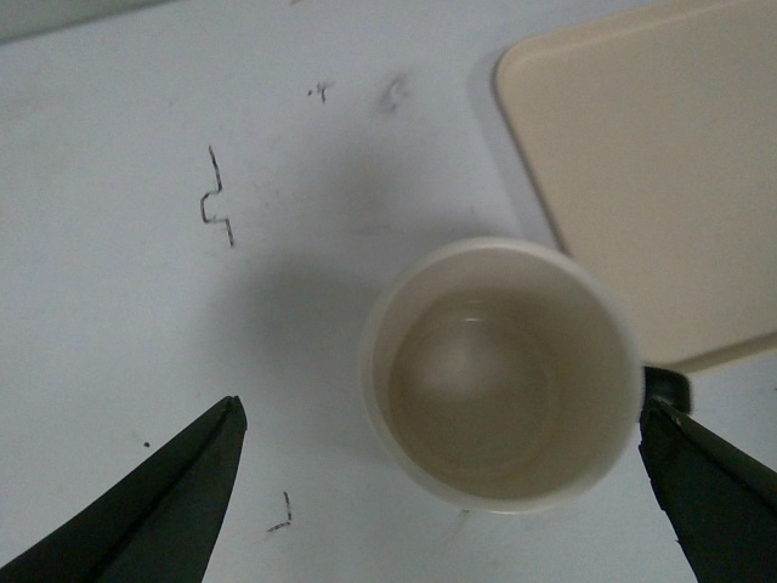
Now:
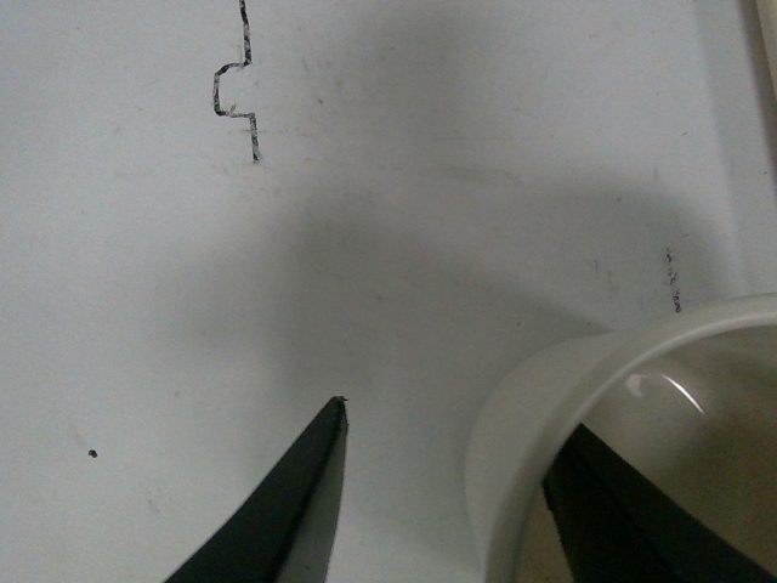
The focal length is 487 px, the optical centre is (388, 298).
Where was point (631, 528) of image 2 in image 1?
on the gripper
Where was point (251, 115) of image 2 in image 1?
[226, 220]
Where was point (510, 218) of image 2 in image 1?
[391, 251]
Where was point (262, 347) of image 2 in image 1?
[250, 355]
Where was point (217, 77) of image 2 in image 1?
[202, 201]
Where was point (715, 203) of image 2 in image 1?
[509, 222]
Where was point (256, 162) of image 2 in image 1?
[232, 246]
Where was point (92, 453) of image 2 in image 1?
[146, 444]
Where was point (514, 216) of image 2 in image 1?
[393, 250]
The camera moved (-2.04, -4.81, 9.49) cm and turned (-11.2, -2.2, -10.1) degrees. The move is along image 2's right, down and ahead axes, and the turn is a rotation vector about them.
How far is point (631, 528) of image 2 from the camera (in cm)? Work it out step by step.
Match in image 1: it moves with the camera, so can't triangulate
Depth by eye ≈ 6.7 cm
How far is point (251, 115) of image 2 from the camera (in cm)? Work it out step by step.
Match in image 1: (226, 220)
Lens distortion: small
Corrected for the turn = (226, 220) rotated by (11.2, 2.2, 10.1) degrees = (263, 92)
Disparity in y = 92 − 115 = -23 px
Pixels from centre = 92 − 298 = -206 px
Depth = (focal length × move down − pixels from centre × move ahead) ÷ disparity = (487 × (-4.81) − (-206) × 9.49) ÷ (-23) = (-2342.47 − (-1954.94)) ÷ (-23) = -387.53 ÷ (-23) = 16.8 cm
